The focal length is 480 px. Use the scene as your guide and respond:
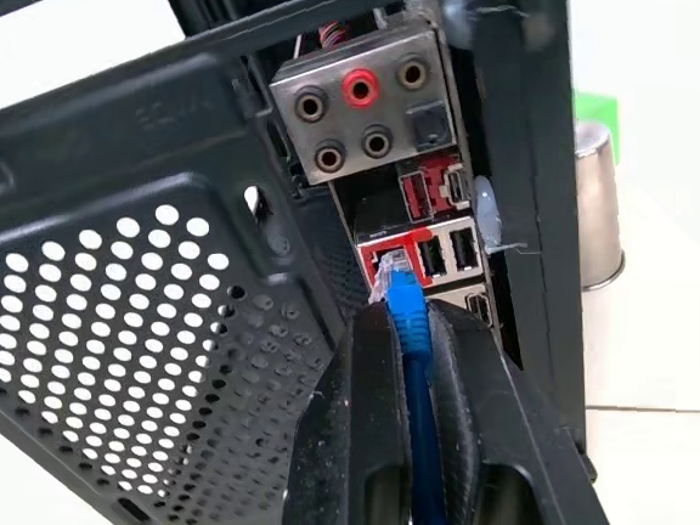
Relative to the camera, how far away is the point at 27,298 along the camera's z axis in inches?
4.85

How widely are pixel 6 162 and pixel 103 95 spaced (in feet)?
0.092

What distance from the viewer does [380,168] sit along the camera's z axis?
12.8 cm

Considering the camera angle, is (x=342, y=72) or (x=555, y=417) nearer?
(x=555, y=417)

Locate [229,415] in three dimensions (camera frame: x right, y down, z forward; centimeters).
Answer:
(-3.8, 4.8, 15.1)

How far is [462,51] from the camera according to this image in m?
0.096

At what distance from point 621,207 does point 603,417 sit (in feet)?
0.452

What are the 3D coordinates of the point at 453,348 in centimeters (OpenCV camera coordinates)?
(1.6, 1.3, 7.2)

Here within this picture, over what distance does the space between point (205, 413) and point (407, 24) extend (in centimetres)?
12.4

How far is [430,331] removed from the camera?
89 mm

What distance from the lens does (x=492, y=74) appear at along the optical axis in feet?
0.313

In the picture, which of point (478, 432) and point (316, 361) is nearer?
point (478, 432)

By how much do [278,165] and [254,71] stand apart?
0.80 inches

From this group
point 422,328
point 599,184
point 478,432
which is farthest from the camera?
point 599,184

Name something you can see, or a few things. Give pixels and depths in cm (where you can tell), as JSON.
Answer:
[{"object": "blue ethernet cable", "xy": [412, 348]}, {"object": "port", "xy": [388, 253], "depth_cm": 12.3}]

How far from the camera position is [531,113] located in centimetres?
9.9

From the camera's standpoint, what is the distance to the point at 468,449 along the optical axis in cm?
6.0

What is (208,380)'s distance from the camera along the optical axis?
0.468 feet
